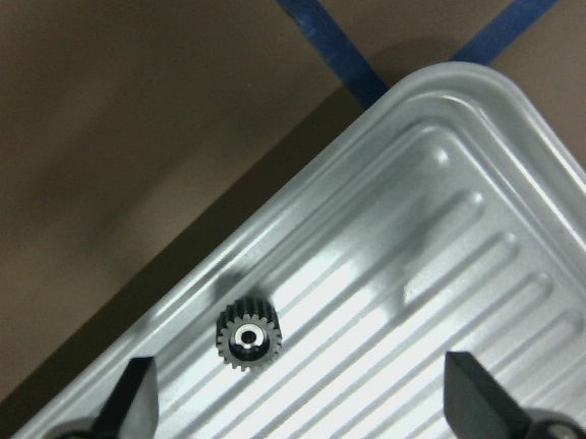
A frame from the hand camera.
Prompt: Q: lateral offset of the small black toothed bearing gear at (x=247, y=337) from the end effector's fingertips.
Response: 1.7cm to the left.

